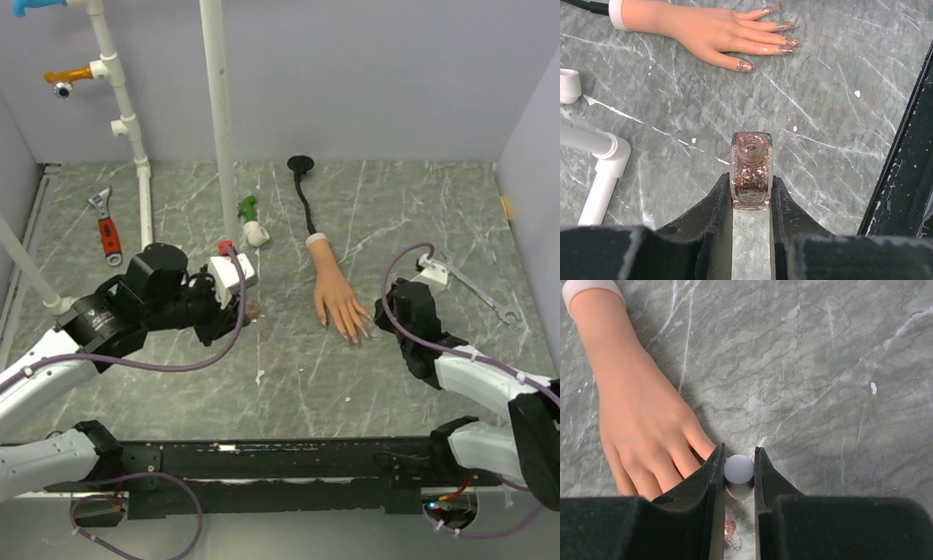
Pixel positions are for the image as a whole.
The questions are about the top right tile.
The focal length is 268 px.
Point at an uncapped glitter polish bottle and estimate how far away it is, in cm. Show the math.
Pixel: (752, 169)
Endpoints: (730, 171), (772, 171)
Span in pixels = 772 - 730 = 42 px
Actual span ≈ 1.8 cm
Distance = focal length × actual span / span in pixels = 268 × 1.8 / 42 = 11.5 cm
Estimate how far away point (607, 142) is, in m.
0.314
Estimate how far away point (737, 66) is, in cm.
37.7
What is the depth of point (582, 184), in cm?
36.2
